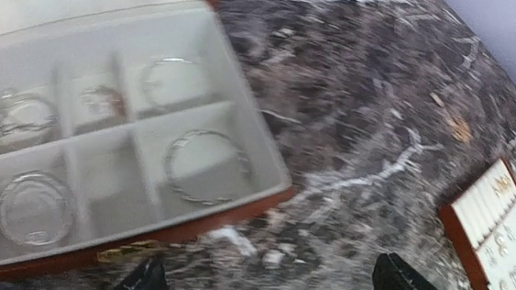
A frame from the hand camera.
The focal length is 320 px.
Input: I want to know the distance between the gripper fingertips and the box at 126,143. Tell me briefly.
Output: 18.7 centimetres from the fingertips.
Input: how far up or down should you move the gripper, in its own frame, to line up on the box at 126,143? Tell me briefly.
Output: Go 3.6 centimetres down.
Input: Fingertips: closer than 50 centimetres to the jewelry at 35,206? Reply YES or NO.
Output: YES.
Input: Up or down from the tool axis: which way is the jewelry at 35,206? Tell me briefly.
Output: Move the gripper down.
